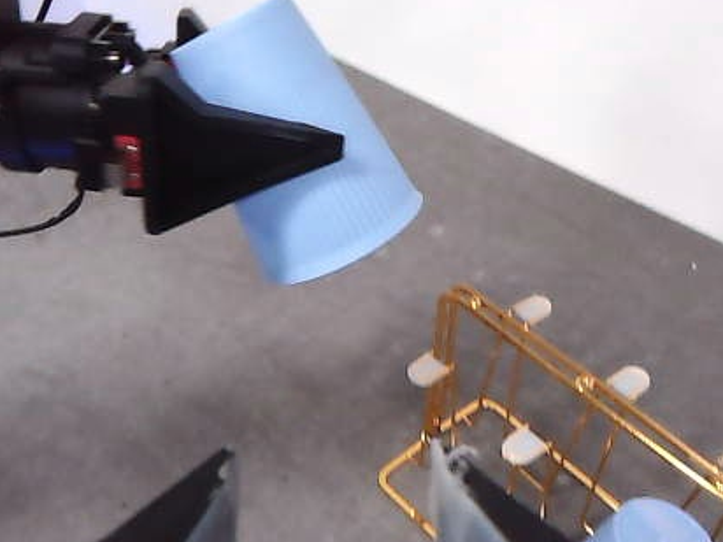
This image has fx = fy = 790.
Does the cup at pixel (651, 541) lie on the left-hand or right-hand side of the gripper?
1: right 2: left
1
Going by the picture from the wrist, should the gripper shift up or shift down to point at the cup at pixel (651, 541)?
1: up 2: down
2
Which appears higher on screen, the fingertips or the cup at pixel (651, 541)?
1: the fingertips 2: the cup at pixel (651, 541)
1
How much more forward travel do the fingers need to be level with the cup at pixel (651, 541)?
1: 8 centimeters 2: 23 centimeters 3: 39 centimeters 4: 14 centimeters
2
